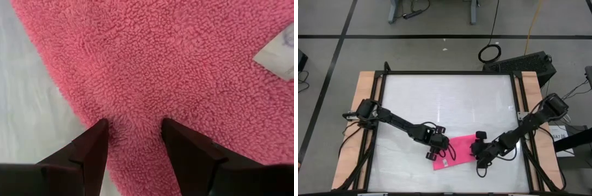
[request] How far left/right must the TCP travel to sit in line with the small white label at column 279, row 50?
[reply] 7.5 cm right
